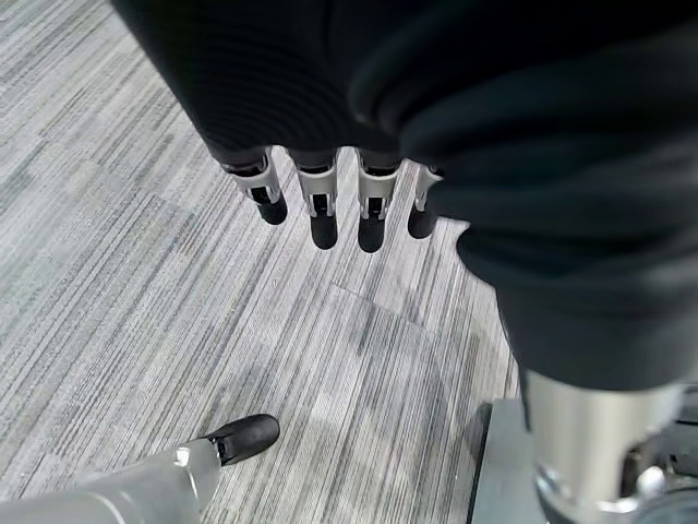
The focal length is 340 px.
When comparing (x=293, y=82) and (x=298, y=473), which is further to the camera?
(x=298, y=473)

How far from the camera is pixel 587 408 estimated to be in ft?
0.209

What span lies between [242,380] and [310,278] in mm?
222

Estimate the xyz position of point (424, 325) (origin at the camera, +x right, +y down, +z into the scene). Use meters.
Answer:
(0.155, 0.099, 0.764)

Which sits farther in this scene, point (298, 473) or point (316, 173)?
point (298, 473)

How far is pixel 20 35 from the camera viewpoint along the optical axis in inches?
21.71

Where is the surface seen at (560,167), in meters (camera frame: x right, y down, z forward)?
(0.026, -0.015, 0.044)

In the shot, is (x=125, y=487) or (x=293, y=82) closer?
(x=293, y=82)

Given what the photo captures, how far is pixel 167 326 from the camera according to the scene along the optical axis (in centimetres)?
54.3

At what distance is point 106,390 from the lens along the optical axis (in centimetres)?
49.1

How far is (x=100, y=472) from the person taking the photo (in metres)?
0.465

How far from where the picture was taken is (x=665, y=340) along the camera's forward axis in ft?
0.153

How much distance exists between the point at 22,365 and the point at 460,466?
76.6 centimetres

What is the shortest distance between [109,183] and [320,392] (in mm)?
500

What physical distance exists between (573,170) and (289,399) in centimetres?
61.3

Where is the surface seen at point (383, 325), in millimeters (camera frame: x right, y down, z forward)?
(58, 93, 718)

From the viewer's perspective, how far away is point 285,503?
1.818ft

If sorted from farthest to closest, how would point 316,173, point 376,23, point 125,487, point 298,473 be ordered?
point 298,473
point 125,487
point 316,173
point 376,23

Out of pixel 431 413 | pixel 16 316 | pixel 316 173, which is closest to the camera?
pixel 316 173

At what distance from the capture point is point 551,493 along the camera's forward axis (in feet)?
0.292

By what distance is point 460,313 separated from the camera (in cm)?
82.0

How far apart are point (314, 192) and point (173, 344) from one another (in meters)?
0.492
